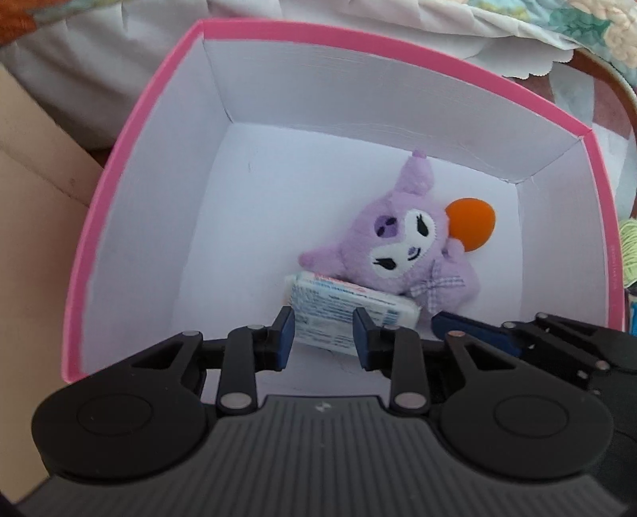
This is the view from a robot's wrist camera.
The distance between the camera and pixel 160,96 comes out to twelve centimetres.
The distance between the camera and pixel 331,237 comes out to twenty-two centimetres.
Pixel 232,123 lies at roughly twenty-three centimetres from the camera.
Of the pair pixel 545,183 and pixel 308,39, the one farther out is pixel 545,183.
The distance between the camera and pixel 98,350 comes out to ten centimetres.
Measured from the camera, pixel 382,355 is ten centimetres away.
The direct distance between pixel 98,350 and pixel 382,355 works out to twelve centimetres.
